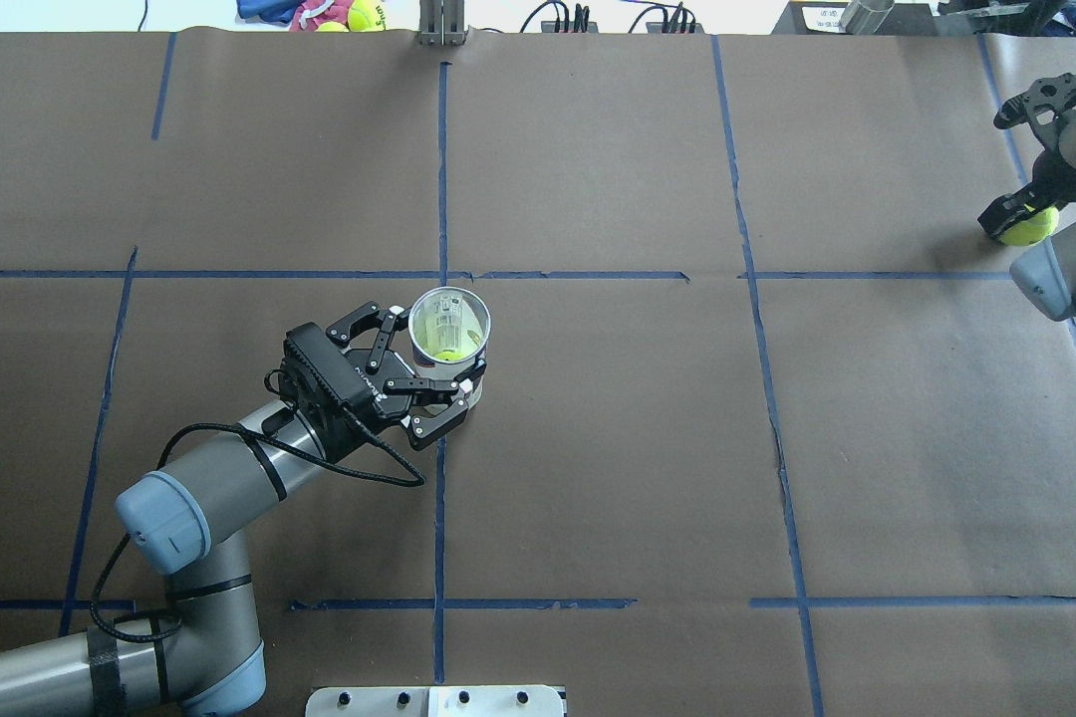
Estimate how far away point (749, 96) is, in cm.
99.8
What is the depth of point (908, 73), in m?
1.02
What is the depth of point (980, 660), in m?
0.74
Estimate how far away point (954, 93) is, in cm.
100.0
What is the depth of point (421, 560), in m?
0.77
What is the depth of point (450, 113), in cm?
98.6
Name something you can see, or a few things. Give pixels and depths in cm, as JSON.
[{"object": "small metal cylinder", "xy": [863, 16], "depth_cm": 107.2}, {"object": "tennis balls beside cloth", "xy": [363, 15], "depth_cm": 111.3}, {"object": "pink cloth", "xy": [312, 14], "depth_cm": 115.8}, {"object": "aluminium frame post", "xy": [441, 22], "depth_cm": 99.2}, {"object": "blue cloth", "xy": [273, 13], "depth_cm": 117.7}]
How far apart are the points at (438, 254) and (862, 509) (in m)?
0.59
